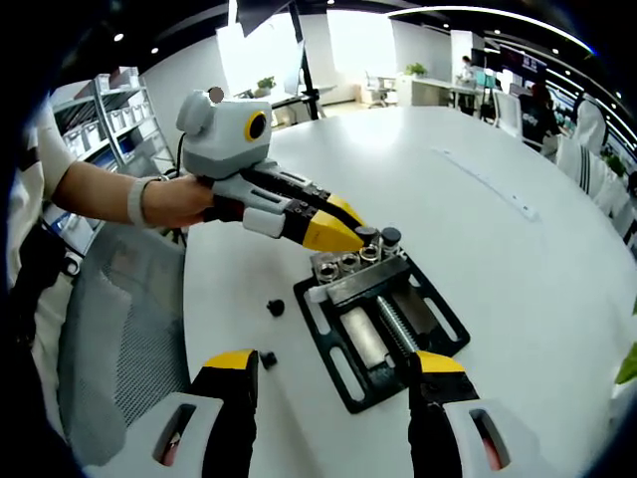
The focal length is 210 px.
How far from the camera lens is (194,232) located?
1.121ft

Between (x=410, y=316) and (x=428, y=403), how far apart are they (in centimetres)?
10.1

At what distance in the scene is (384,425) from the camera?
13.7 cm

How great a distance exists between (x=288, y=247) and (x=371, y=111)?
29.96 inches

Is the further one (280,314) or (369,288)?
(280,314)

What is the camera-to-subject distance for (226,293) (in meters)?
0.248

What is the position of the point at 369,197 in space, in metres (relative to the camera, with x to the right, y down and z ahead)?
(0.067, -0.091, 0.332)

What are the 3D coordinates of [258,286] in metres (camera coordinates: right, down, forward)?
(-0.087, 0.040, 0.250)

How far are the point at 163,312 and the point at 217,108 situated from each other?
0.900 ft

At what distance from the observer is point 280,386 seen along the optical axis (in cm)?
17.2

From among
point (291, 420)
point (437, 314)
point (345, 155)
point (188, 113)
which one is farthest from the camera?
point (345, 155)

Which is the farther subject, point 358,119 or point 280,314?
point 358,119

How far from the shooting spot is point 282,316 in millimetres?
221

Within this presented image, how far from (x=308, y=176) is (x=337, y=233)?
0.274 m

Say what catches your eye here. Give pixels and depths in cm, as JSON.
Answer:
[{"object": "vise", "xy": [360, 284], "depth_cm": 18.4}, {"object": "vials", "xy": [348, 261], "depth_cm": 19.7}]

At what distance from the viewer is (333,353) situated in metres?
0.187

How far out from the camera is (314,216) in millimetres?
163

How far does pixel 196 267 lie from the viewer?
0.933 feet
